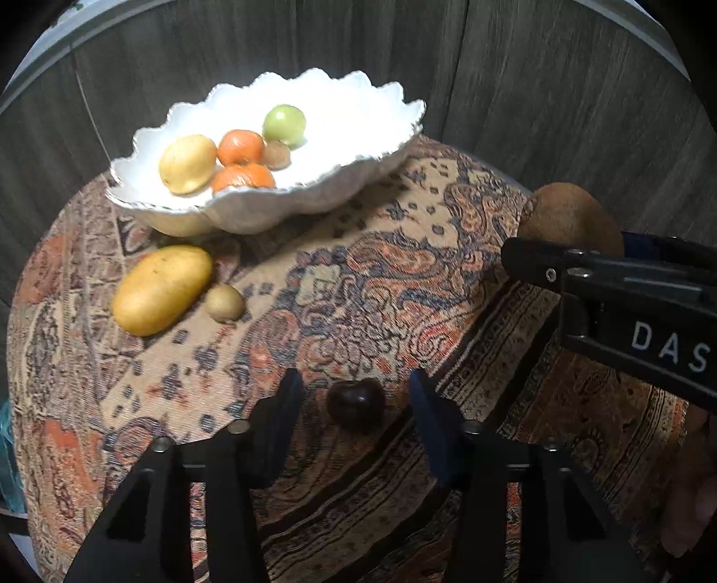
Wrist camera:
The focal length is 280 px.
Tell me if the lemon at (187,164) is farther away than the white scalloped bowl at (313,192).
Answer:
Yes.
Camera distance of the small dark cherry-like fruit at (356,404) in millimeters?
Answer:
114 millimeters.
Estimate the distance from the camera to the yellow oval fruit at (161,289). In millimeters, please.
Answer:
135 millimeters.
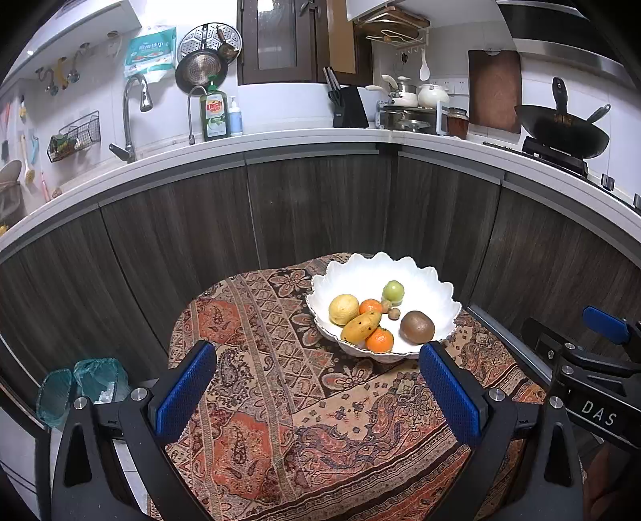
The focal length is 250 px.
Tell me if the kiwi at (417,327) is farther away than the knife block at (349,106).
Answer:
No.
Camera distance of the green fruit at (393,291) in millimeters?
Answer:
474 millimeters.
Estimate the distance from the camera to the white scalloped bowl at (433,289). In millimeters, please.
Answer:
471 millimeters.
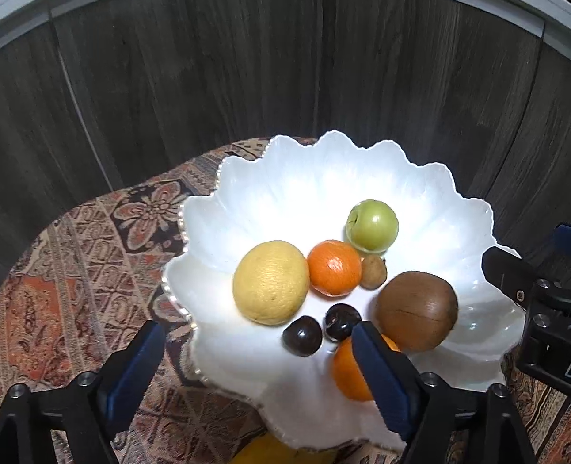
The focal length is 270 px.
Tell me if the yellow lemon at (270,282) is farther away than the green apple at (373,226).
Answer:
No.
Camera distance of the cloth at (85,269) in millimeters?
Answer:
227 millimeters.
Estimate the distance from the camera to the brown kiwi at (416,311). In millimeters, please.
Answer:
160 millimeters.
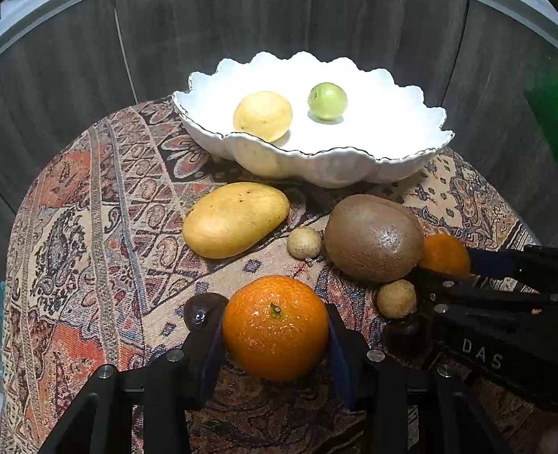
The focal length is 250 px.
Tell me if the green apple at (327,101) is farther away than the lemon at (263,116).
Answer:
Yes.
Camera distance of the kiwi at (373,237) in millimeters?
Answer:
126 millimeters.
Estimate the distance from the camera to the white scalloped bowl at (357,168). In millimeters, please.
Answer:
148 millimeters.
